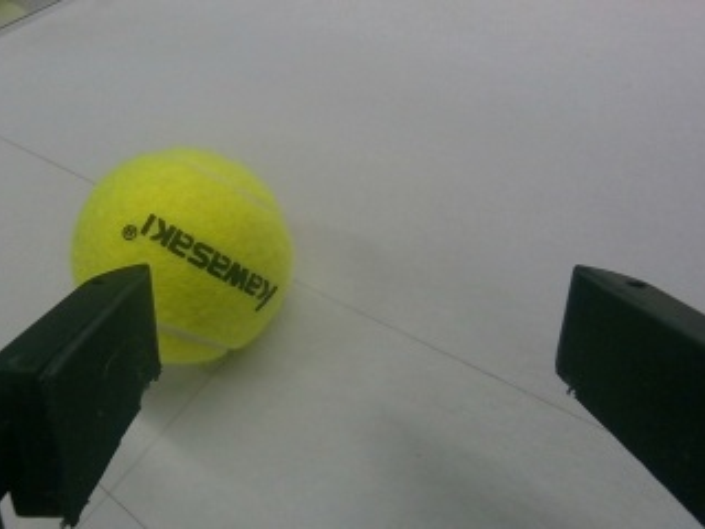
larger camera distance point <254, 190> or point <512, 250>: Point <512, 250>.
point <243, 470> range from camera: 138 mm.
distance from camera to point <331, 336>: 167 mm.
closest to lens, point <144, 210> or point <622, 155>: Point <144, 210>.
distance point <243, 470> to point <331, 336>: 52 mm.
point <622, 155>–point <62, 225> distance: 256 mm.
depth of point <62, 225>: 213 mm.
